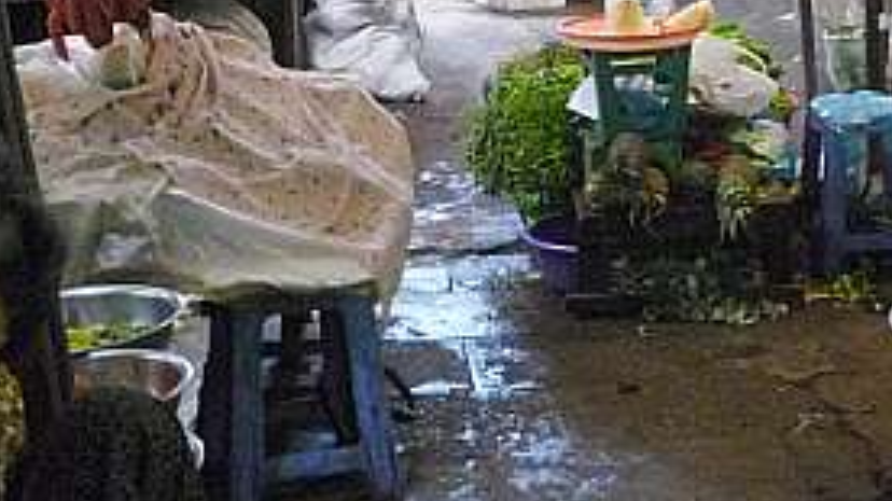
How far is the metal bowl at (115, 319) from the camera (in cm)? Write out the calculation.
Edges: (64, 322), (185, 311)
True size ≈ 29.8 cm
Size in the image = √((185 − 64)² + (322 − 311)²) = 121 px
Focal length ≈ 1770 px
Distance from the camera = focal length × true size ÷ size in the image = 1770 × 29.8 ÷ 121 = 435.9 cm
